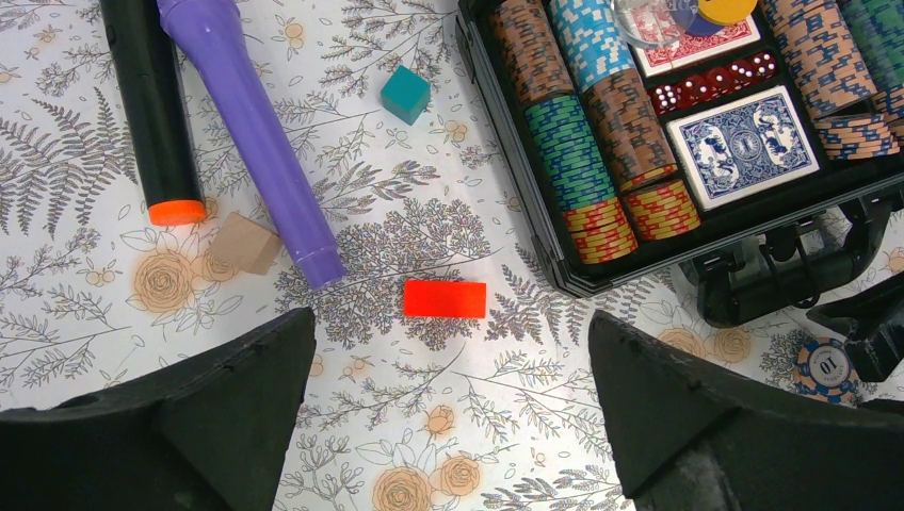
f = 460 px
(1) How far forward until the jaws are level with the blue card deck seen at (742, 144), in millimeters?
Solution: 181 mm.
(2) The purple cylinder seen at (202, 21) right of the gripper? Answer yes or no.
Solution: No.
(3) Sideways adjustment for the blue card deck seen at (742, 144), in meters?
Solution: 0.200 m right.
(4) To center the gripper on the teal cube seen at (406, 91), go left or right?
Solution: Left.
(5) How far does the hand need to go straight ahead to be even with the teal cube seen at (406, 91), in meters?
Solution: 0.205 m.
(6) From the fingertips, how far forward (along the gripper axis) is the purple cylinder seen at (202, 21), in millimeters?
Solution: 220 mm.
